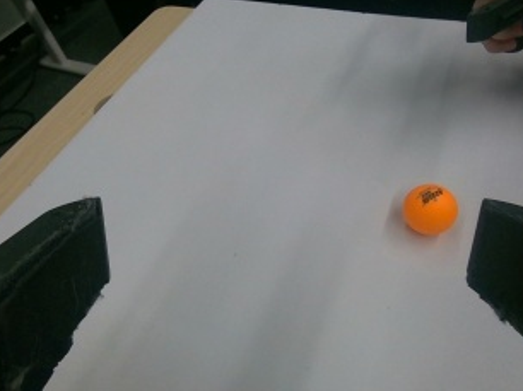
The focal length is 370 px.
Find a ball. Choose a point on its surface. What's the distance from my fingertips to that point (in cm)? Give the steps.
Where the fingertips would meet: pixel (286, 210), depth ≈ 11.4 cm
Ball: pixel (431, 209), depth ≈ 27.7 cm
Ahead = object depth − fingertip depth = 27.7 − 11.4 = 16.3 cm
Right of the fingertips ≈ 12.3 cm
Down from the fingertips ≈ 1.0 cm
Straight-line distance = √(ahead² + right² + down²) = √(16.3² + 12.3² + 1.0²) = 20.4 cm
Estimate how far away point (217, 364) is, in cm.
26.8
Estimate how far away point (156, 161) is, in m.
0.404
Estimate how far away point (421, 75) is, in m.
0.423
